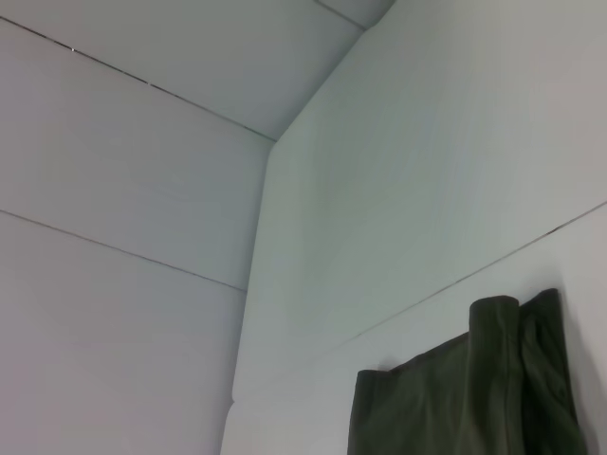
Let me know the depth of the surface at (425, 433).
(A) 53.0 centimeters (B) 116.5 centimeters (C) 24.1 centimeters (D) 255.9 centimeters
A
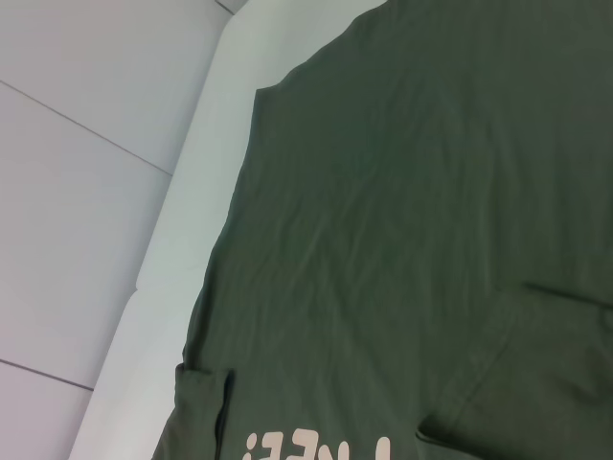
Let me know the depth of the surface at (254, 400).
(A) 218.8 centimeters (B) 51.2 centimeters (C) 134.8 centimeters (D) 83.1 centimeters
B
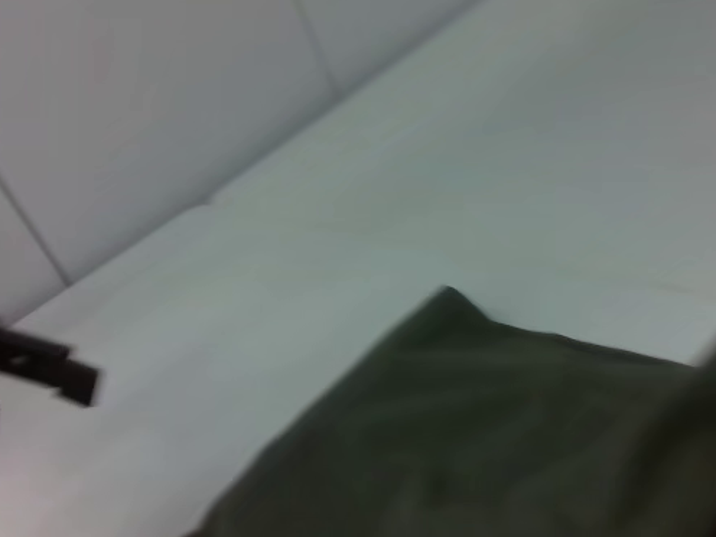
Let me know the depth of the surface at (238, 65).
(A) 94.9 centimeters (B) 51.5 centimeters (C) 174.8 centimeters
A
